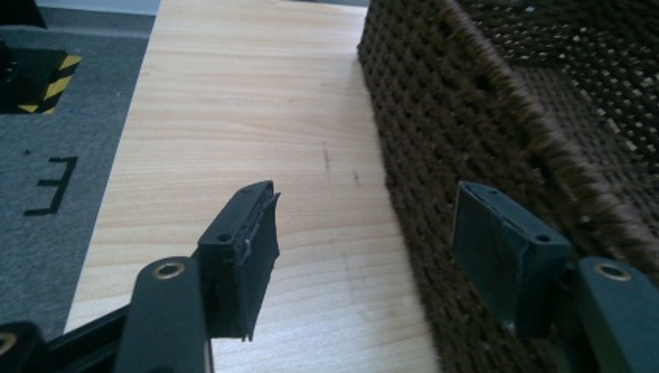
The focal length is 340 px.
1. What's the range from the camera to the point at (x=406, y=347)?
About 18.4 centimeters.
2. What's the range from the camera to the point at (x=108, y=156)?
About 100.1 centimeters.
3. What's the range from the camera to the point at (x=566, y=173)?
About 11.0 centimeters.
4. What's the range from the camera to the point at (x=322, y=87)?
About 32.2 centimeters.
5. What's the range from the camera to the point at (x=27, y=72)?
About 116.2 centimeters.
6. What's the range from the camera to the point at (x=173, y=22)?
About 35.7 centimeters.
